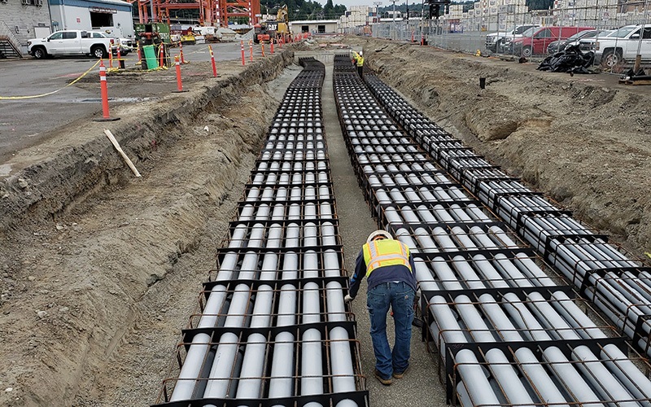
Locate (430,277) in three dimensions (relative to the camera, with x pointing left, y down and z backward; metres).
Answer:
(-1.44, 1.01, -6.72)

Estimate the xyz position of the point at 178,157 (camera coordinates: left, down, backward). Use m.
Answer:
(3.71, -1.16, -12.34)

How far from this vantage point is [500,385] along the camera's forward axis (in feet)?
15.4

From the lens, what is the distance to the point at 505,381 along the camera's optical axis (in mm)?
4797

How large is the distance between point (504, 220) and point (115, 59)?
2767 centimetres

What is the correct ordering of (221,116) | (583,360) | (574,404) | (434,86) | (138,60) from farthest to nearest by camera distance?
(138,60) > (434,86) > (221,116) > (583,360) > (574,404)

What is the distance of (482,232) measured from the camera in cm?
816

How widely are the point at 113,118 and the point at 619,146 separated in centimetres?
1214

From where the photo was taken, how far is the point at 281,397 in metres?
4.56

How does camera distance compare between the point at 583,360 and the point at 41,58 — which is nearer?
the point at 583,360

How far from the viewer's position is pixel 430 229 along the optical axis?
8375 millimetres

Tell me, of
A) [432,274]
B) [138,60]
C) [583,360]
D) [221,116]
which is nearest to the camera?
[583,360]

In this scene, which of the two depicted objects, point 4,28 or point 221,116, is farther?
point 4,28

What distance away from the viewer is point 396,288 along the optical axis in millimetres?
5191

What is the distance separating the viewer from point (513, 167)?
43.9 ft

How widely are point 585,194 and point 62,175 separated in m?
10.0

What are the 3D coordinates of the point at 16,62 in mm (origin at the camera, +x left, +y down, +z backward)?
(19695, -9004, -31156)

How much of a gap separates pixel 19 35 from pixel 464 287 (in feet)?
137

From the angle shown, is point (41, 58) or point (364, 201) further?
point (41, 58)

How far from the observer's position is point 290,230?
27.3 feet

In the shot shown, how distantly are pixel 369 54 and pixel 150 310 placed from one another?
50407 mm

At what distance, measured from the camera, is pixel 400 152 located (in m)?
13.3

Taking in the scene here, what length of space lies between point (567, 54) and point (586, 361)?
19107 millimetres
